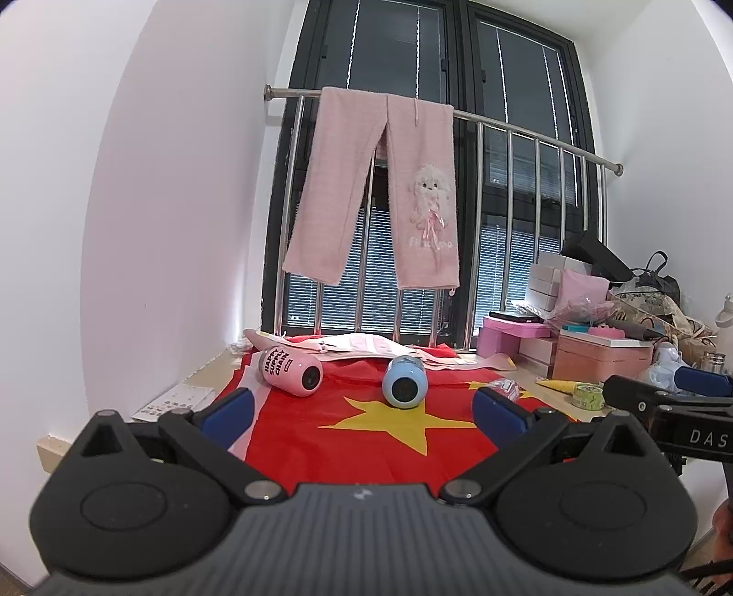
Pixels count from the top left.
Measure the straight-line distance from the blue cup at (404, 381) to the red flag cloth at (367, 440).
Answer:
roughly 15.9 centimeters
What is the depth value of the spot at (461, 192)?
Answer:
roughly 121.0 centimeters
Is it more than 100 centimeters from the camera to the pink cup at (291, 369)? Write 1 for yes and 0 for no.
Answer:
0
